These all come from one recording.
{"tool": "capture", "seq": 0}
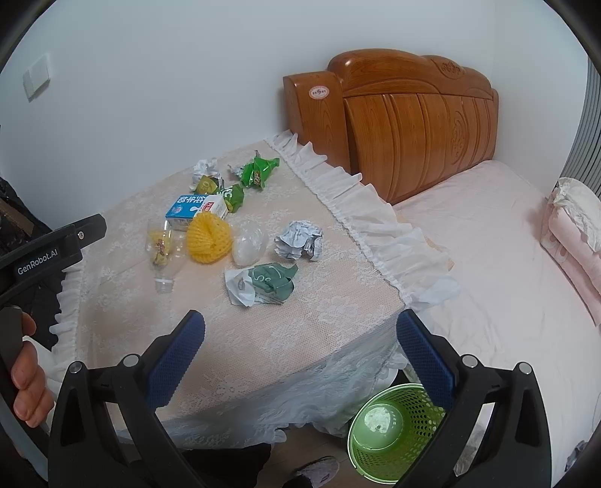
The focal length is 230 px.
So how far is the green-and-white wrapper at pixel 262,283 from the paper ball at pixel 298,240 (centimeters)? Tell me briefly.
~7.0cm
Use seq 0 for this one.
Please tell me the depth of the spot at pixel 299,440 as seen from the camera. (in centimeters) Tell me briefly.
74.6cm from the camera.
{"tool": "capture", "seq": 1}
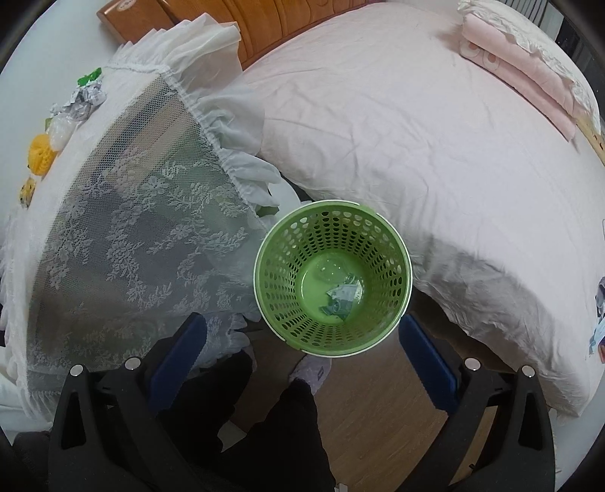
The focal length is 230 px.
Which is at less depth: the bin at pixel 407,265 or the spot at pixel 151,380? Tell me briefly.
Should be the spot at pixel 151,380.
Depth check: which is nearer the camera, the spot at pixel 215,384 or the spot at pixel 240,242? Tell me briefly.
The spot at pixel 240,242, it seems.
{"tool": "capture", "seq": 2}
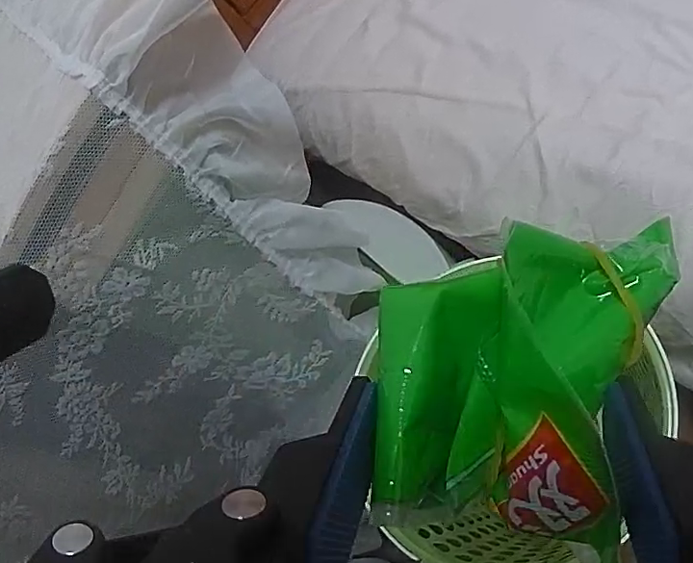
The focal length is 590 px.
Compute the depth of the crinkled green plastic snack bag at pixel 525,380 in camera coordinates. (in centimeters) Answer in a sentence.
I'd say 10.2cm.
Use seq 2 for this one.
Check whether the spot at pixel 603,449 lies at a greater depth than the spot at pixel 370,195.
no
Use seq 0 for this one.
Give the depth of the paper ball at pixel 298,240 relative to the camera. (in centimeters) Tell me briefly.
29.3cm.
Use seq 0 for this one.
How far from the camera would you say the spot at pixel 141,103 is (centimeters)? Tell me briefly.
38.7cm from the camera.
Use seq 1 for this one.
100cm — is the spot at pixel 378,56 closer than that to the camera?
yes
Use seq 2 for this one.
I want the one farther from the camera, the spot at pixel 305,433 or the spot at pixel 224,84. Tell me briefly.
Probably the spot at pixel 305,433.
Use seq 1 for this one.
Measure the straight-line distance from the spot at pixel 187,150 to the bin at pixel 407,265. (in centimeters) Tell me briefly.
About 36.4cm, straight-line.
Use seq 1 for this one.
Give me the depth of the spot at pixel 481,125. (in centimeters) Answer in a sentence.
I'd estimate 43.6cm.
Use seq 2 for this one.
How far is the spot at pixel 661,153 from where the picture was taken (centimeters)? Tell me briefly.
About 45.8cm from the camera.
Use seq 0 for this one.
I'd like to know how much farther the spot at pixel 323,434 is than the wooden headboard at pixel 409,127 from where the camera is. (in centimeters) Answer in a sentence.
The gap is 11.6cm.
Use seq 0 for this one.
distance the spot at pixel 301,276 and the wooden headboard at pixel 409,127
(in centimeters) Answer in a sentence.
The distance is about 66.4cm.
